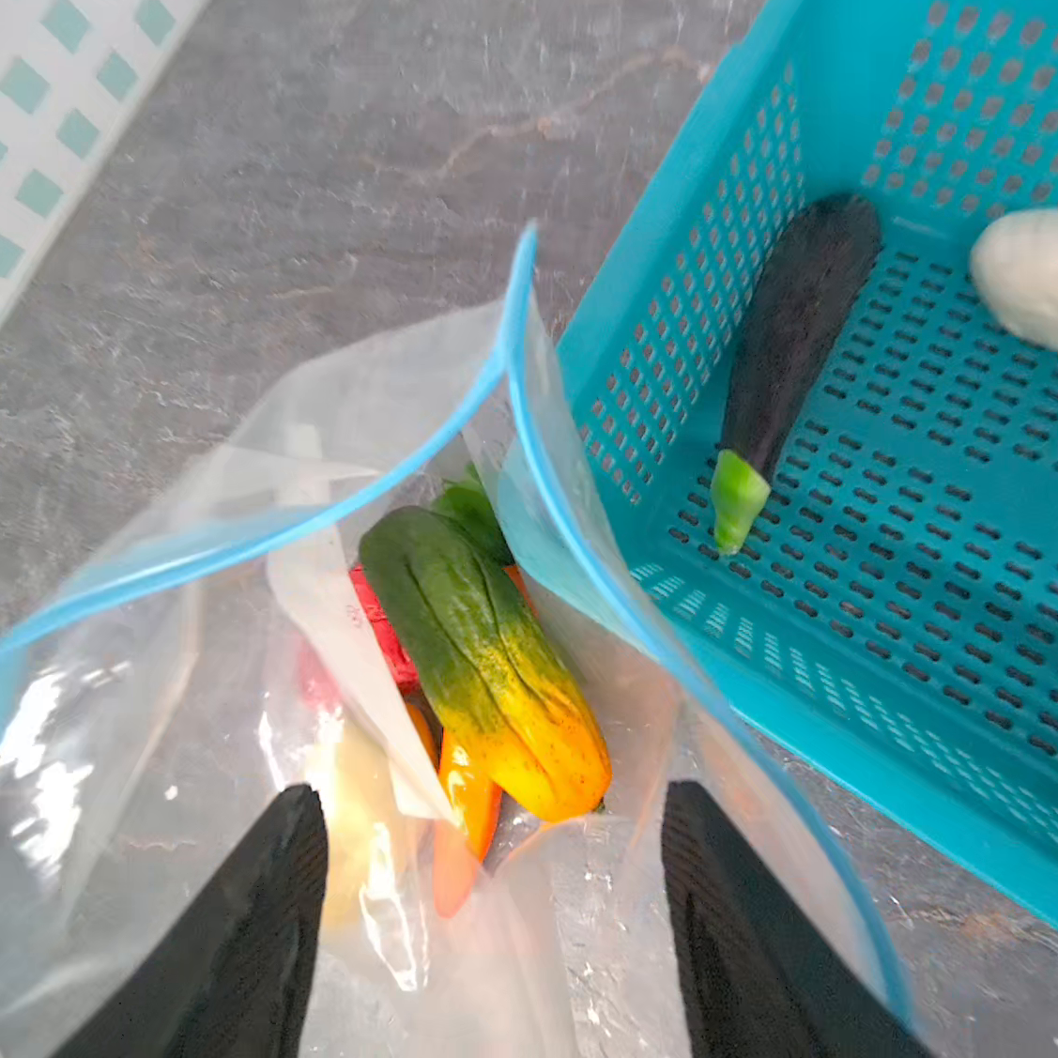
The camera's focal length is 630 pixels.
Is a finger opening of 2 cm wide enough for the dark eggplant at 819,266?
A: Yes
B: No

B: No

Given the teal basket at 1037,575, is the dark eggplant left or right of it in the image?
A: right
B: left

B: left

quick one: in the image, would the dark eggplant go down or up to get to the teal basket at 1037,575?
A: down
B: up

A: down

